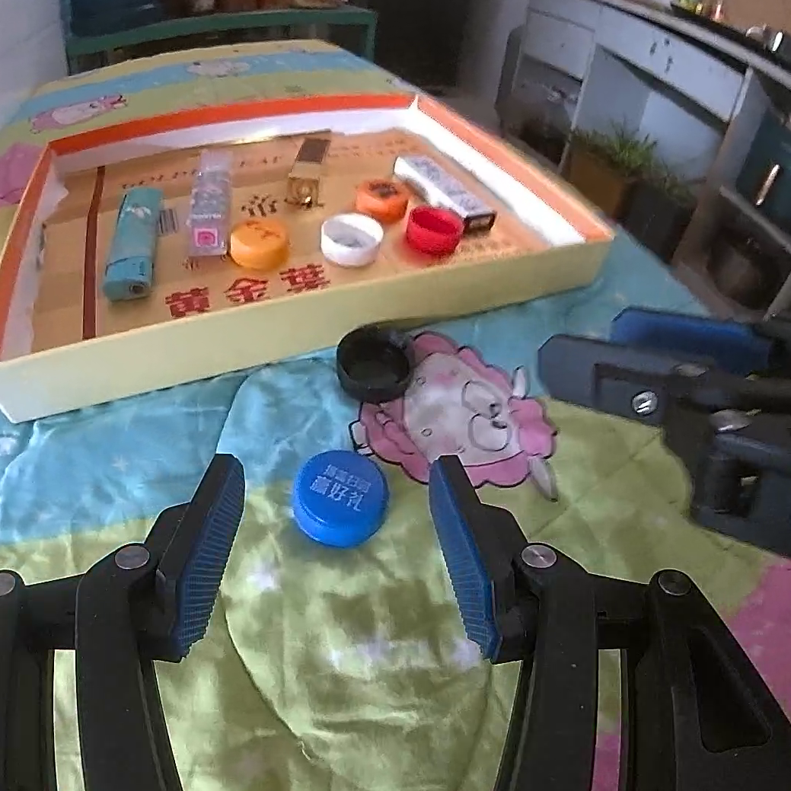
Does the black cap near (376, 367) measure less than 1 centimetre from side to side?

Nope.

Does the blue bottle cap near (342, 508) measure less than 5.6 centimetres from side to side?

Yep.

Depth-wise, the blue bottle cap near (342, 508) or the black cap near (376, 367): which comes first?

The blue bottle cap is nearer the lens.

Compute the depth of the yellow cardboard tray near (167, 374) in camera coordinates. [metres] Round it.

The depth is 0.16 metres.

